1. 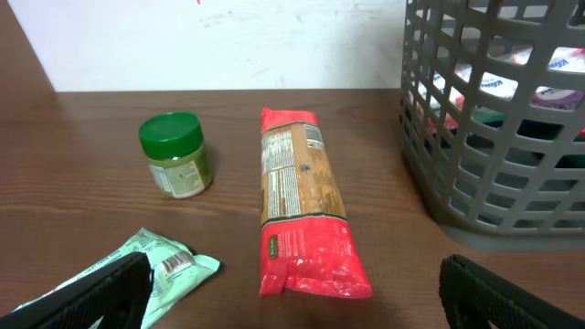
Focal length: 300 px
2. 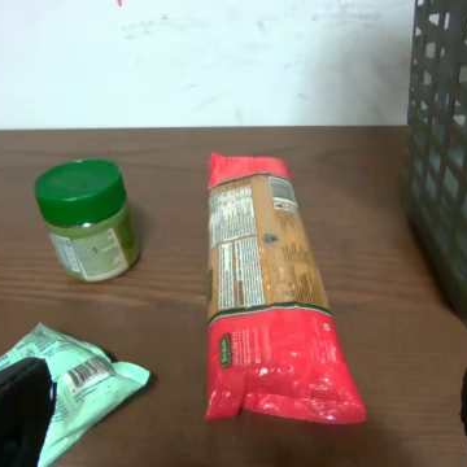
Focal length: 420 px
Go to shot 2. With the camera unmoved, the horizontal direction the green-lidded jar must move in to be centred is right.
